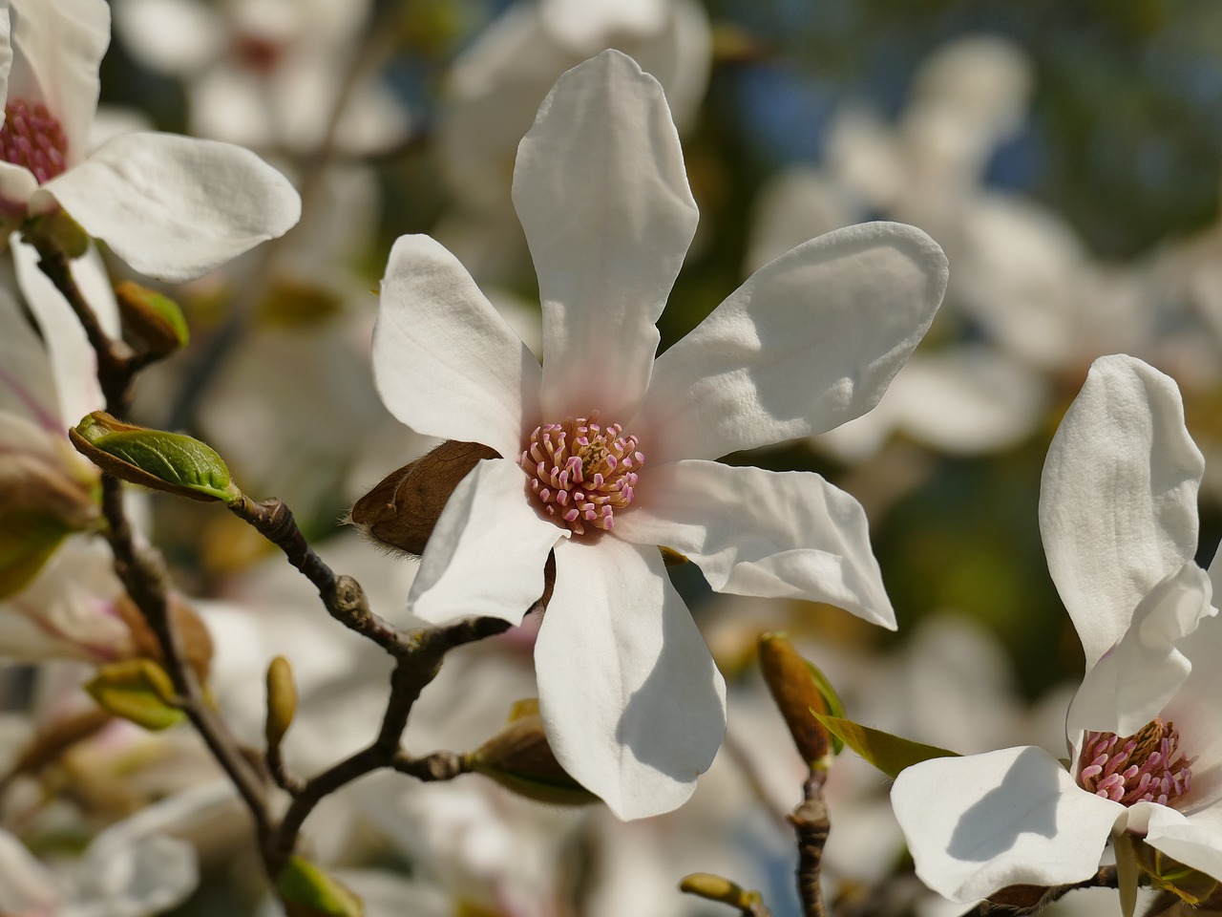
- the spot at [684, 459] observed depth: 297mm
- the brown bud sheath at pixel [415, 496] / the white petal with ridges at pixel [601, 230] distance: 44mm
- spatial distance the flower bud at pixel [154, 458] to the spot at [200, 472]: 6mm
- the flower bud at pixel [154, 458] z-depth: 269mm
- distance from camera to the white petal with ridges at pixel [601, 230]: 286mm
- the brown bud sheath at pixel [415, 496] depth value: 280mm
